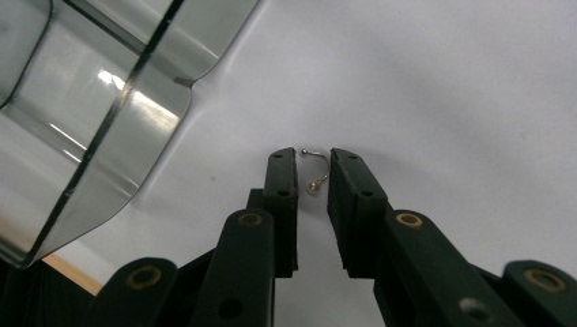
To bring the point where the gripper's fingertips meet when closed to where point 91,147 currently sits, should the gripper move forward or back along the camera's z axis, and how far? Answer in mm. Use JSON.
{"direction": "back", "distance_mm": 41}

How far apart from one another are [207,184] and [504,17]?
4.81 inches

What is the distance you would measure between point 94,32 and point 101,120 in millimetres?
33

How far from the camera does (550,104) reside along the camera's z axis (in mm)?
104

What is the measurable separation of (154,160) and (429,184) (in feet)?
0.352

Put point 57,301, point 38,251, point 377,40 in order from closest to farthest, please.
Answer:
point 38,251 → point 377,40 → point 57,301

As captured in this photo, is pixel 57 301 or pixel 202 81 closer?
pixel 202 81

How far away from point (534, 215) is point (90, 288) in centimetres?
18.6

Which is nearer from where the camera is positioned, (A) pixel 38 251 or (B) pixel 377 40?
(A) pixel 38 251

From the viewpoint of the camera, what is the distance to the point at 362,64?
0.106 meters

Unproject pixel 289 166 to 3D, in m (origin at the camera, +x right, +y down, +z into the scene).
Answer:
(0.001, 0.001, 0.088)

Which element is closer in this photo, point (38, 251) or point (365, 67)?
point (38, 251)

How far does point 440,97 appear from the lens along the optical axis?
0.106 m

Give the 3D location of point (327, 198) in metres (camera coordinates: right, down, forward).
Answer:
(0.016, 0.013, 0.116)

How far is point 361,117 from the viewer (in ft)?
0.359

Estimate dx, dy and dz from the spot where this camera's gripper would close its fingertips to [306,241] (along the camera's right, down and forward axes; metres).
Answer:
(-0.001, 0.023, 0.008)

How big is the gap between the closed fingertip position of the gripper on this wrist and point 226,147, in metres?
0.036

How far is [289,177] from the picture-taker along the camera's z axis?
8.2cm

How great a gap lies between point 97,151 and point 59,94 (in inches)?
2.56

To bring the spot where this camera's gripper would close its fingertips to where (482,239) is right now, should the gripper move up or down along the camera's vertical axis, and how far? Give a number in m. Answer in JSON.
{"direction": "down", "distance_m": 0.021}

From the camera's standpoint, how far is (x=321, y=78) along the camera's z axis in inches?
4.24

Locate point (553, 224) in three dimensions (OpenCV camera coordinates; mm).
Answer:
(102, 23, 112)

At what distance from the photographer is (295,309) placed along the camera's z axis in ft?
0.415

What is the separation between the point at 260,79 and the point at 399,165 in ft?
0.201

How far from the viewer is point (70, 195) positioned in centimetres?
7.3

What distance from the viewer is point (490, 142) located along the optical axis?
108 millimetres

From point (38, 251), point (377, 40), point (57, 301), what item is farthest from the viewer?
point (57, 301)
